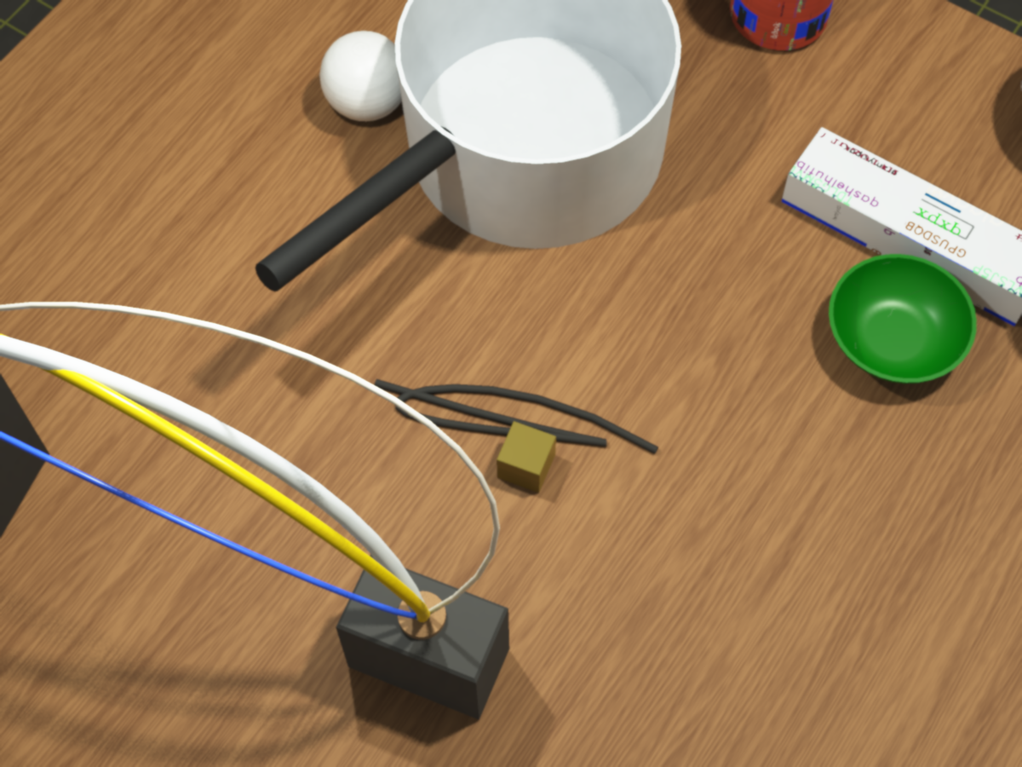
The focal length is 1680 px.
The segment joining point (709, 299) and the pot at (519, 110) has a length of 21 centimetres.
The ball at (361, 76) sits 123 centimetres from the camera.
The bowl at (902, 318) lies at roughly 120 centimetres from the camera.
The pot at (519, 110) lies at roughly 129 centimetres from the camera.
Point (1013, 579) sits 112 centimetres from the camera.
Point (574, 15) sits 129 centimetres from the camera.
